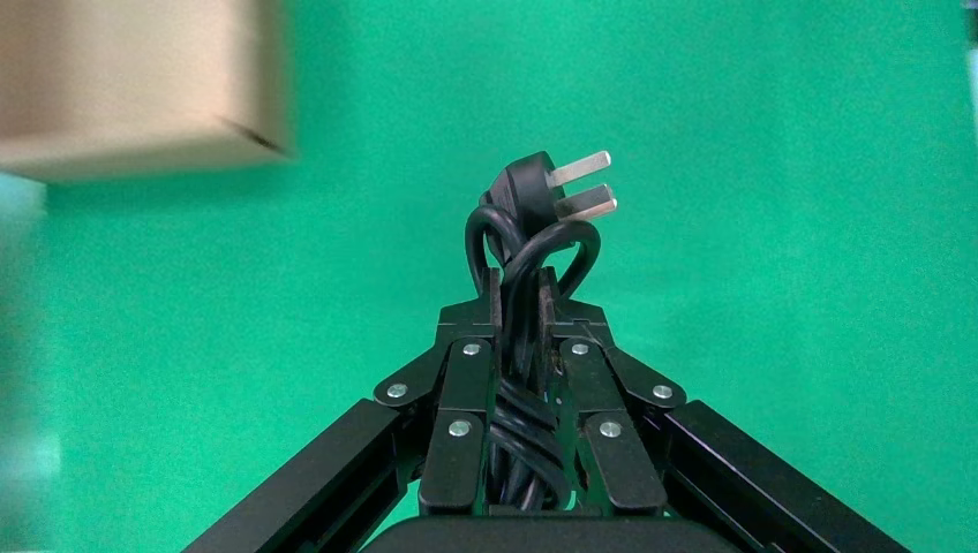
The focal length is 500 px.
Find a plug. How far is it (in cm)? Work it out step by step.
Pixel: (524, 190)
Endpoints: (537, 154), (558, 221)
Size in pixels = sqrt((558 - 537)^2 + (221 - 154)^2) = 70 px
Actual size ≈ 2.3 cm
Distance = focal length * actual size / size in pixels = 500 * 2.3 / 70 = 16.4 cm
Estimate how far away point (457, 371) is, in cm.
11.2
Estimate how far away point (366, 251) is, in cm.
30.6
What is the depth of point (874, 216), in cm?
28.1
